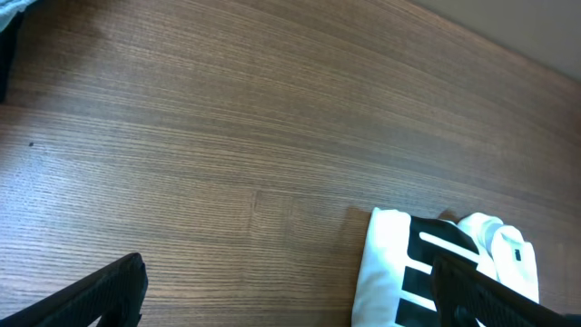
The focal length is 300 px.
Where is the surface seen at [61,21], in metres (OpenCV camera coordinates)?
(-0.186, -0.116, 0.236)

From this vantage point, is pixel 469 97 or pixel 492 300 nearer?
pixel 492 300

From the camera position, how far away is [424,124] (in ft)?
1.20

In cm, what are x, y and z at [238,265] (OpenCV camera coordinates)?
(-4.6, 8.9, 25.7)

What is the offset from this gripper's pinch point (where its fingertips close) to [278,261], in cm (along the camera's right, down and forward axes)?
(-1.1, 5.5, 17.6)

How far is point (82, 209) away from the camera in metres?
0.22

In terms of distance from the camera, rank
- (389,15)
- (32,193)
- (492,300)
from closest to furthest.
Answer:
(492,300)
(32,193)
(389,15)

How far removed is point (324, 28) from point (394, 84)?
0.11 metres

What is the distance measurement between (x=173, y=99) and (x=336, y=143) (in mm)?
165

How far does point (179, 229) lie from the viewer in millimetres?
244

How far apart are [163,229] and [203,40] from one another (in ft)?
0.58

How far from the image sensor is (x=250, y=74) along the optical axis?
0.29m

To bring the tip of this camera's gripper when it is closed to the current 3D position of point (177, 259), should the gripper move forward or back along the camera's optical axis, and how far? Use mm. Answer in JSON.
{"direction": "forward", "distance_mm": 145}

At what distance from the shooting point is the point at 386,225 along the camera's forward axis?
0.935 feet

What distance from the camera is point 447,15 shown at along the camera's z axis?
0.41m

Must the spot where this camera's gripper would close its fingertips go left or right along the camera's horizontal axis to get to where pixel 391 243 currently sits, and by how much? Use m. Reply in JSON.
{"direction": "right", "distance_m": 0.096}

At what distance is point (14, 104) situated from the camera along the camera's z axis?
21.6 cm

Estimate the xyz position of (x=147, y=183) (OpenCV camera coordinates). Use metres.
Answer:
(-0.118, 0.015, 0.241)

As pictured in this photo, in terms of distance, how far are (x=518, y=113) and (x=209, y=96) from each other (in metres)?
0.46

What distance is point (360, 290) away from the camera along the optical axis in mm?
284

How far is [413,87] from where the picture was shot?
0.37m

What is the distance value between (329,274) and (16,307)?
0.24 meters

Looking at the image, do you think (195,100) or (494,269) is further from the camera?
(494,269)

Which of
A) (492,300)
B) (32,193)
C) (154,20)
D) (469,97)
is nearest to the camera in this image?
(492,300)

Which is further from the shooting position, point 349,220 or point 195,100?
point 349,220

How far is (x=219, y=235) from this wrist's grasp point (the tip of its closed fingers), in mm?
174

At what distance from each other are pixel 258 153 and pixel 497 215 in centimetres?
33.7
